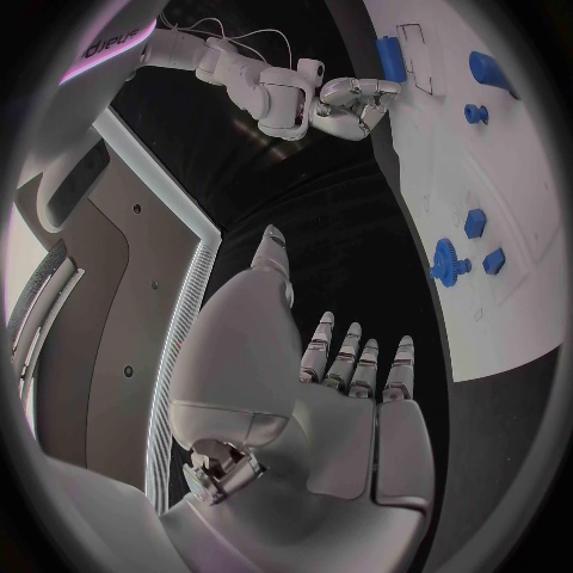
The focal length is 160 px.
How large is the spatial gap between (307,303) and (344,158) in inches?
33.99

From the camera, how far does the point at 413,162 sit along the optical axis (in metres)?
0.200

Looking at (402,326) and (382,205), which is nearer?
(402,326)

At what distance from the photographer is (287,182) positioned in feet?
4.014

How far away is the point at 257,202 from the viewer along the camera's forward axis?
1.449 m

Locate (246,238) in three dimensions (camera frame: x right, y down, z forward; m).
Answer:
(-0.383, -0.370, 1.447)

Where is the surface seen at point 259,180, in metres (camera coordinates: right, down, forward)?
(-0.238, -0.723, 1.244)

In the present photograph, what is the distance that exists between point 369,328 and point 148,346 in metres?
1.657

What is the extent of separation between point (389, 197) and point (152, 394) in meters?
2.180

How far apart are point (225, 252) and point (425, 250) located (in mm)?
1663

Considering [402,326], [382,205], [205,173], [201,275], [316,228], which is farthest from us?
[201,275]

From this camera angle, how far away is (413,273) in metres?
0.569

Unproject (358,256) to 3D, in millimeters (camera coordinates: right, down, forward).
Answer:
(348, -127, 749)

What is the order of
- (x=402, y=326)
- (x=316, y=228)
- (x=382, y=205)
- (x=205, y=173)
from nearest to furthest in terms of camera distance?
(x=402, y=326) < (x=382, y=205) < (x=316, y=228) < (x=205, y=173)

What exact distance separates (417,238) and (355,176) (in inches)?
33.12

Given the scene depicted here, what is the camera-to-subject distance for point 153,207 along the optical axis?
1.104 m

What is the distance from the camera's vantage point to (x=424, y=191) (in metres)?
0.195

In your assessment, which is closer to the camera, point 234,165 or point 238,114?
point 238,114

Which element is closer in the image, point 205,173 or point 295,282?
point 295,282

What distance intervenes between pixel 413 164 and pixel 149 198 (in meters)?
1.757

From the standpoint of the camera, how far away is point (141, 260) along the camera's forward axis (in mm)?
1049

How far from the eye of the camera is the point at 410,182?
0.797ft

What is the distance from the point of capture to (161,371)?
1160mm
